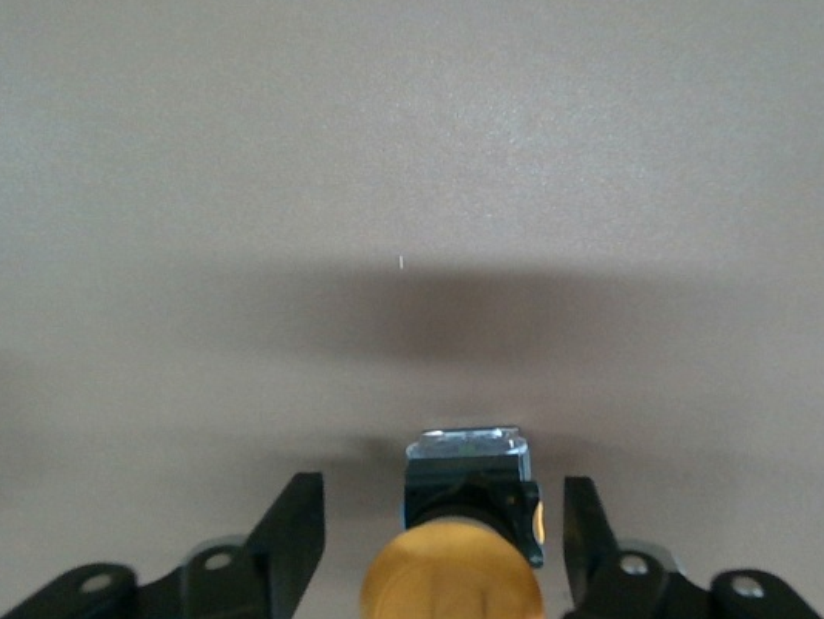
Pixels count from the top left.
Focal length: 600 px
> Tell me the sideways distance I'd have to cover to line up with the yellow button at (449, 590). [centimetres] Count right as positive.
+0.3
